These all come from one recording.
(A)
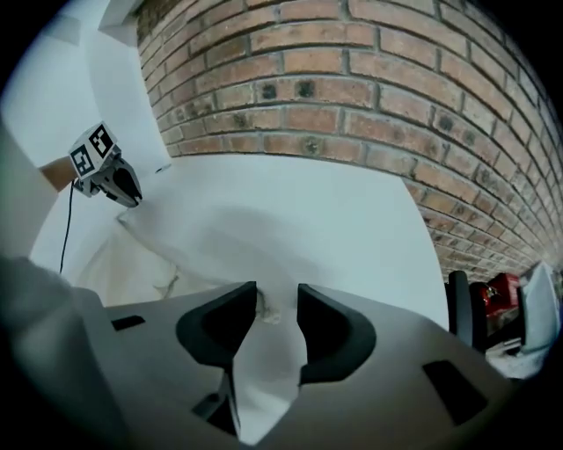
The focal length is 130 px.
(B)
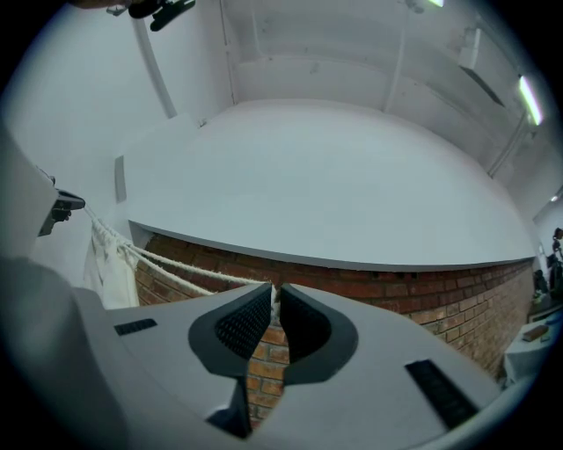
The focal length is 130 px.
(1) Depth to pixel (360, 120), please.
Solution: Roughly 77.9 centimeters from the viewpoint.
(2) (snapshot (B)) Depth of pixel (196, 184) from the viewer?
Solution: The camera is 47.5 centimeters from pixel (196, 184).
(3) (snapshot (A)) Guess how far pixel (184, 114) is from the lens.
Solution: About 29.4 centimeters.
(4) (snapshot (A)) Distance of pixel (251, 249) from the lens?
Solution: Maybe 13.3 centimeters.
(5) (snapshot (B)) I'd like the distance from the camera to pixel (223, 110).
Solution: 107.5 centimeters from the camera.
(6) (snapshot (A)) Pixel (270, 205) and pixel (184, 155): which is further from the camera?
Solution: I think pixel (184, 155).
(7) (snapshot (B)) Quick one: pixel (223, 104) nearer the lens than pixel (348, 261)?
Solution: no
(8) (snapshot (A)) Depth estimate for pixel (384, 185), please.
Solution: It's roughly 20.5 centimeters from the lens.
